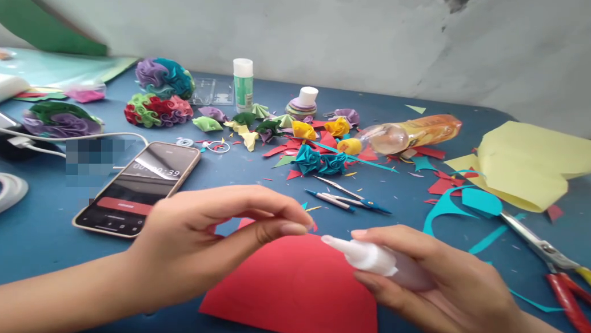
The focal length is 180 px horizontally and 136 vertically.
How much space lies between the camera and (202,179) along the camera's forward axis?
0.23 meters

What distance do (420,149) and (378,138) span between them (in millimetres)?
69

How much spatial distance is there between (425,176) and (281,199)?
0.30 metres

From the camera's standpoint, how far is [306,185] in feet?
0.82

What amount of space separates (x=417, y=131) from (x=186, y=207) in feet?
1.06

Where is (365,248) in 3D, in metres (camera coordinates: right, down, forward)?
(0.042, 0.067, 0.113)

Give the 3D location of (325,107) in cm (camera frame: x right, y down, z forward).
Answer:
(6.0, -16.5, 41.1)

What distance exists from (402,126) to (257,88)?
12.88 inches

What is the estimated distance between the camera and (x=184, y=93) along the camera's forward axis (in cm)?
30.2

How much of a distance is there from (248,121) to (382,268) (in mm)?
292

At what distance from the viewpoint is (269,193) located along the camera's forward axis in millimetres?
90

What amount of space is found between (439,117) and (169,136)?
1.392 ft

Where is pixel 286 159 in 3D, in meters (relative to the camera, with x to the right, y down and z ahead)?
(-0.015, -0.013, 0.278)

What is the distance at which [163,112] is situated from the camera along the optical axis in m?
0.27

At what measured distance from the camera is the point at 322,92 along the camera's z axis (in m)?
0.46

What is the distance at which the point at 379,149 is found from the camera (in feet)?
1.08

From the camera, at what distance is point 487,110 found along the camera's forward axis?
1.711ft

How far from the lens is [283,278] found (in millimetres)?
160
